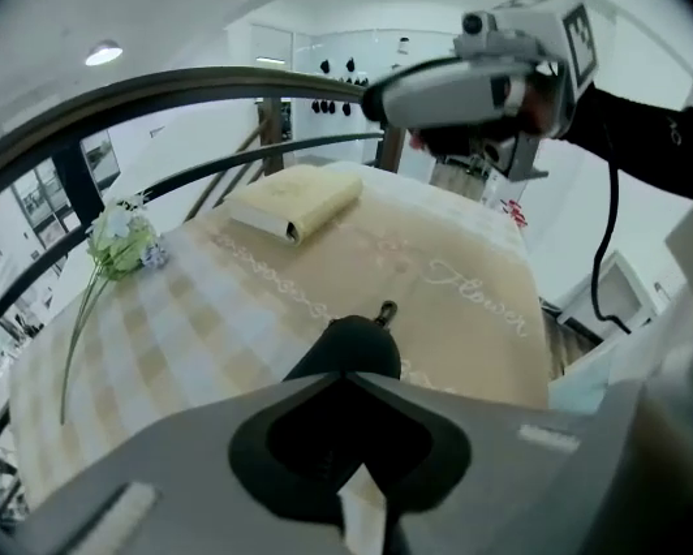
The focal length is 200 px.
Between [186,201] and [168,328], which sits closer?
[168,328]

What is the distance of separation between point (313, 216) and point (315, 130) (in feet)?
13.233

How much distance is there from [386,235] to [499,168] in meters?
0.196

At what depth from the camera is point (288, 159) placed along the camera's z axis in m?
3.041

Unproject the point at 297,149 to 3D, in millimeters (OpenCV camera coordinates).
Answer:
(-166, -444, 594)

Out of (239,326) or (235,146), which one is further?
(235,146)

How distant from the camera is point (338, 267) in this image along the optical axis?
0.817 ft

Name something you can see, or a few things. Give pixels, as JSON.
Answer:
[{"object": "case", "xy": [348, 344]}]

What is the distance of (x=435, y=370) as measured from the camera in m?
0.166

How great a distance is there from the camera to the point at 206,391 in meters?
0.129

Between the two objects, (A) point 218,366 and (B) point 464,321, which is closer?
(A) point 218,366

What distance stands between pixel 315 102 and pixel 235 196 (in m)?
4.076

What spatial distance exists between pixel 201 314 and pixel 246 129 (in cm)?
237.8

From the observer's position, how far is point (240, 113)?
4.918 feet

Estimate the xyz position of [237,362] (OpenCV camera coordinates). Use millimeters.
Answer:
(-96, 76, 152)

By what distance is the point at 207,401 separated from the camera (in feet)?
0.406

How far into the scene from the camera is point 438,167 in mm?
3761

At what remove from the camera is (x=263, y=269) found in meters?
0.235
